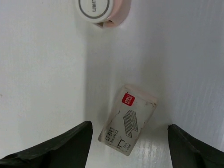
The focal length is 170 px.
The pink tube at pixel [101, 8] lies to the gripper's left.
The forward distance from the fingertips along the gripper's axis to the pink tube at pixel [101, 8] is 1.5 in.
